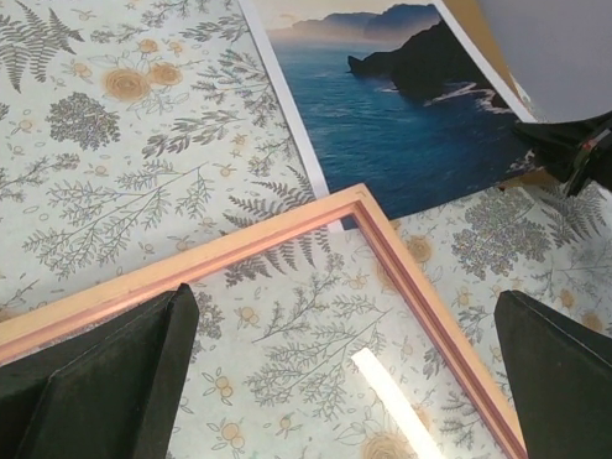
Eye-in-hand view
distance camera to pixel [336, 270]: 497 mm.
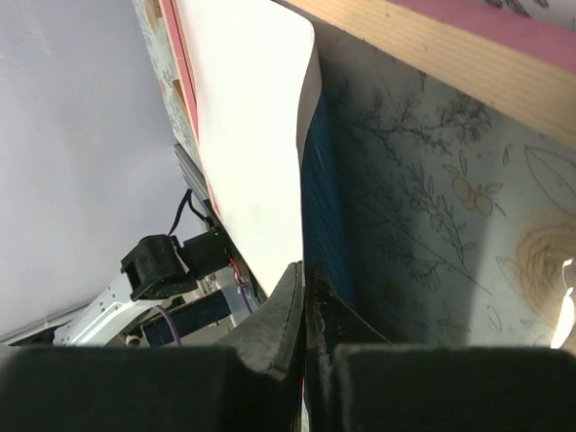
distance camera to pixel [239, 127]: 370 mm.
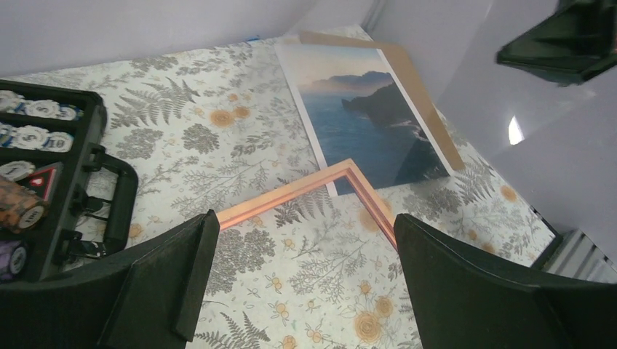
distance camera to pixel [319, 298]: 440 mm.
